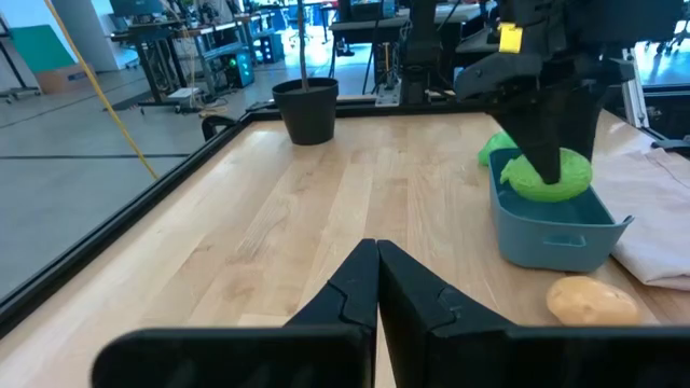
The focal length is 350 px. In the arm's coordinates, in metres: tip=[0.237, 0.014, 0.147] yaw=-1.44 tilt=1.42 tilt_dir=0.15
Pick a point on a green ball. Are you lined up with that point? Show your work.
Green ball: pixel (519, 172)
Where the gripper would land if it went straight down: below the image
Error right in the image ~ 0.135 m
Error up in the image ~ 0.197 m
Image right, in the arm's axes = (cos(yaw), sin(yaw)) = (cos(-1.44), sin(-1.44)) = (0.130, -0.991)
Image up, in the arm's axes = (-sin(yaw), cos(yaw)) = (0.991, 0.130)
Move = error right * image right + error up * image up = 0.135 * (0.130, -0.991) + 0.197 * (0.991, 0.130) = (0.213, -0.108) m
New position = tip + move = (0.237, 0.014) + (0.213, -0.108) = (0.450, -0.094) m
Length of the move = sqrt(0.213**2 + (-0.108)**2) = 0.239 m
Lined up (within 0.02 m)? 0.239 >= 0.02, so no
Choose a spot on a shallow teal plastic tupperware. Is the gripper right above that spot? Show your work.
Shallow teal plastic tupperware: pixel (559, 236)
Where the gripper would land if it went straight down: below the image
Error right in the image ~ 0.155 m
Error up in the image ~ 0.152 m
Image right, in the arm's axes = (cos(yaw), sin(yaw)) = (cos(-1.44), sin(-1.44)) = (0.130, -0.991)
Image up, in the arm's axes = (-sin(yaw), cos(yaw)) = (0.991, 0.130)
Move = error right * image right + error up * image up = 0.155 * (0.130, -0.991) + 0.152 * (0.991, 0.130) = (0.171, -0.134) m
New position = tip + move = (0.237, 0.014) + (0.171, -0.134) = (0.408, -0.120) m
Length of the move = sqrt(0.171**2 + (-0.134)**2) = 0.217 m
Lined up (within 0.02 m)? 0.217 >= 0.02, so no
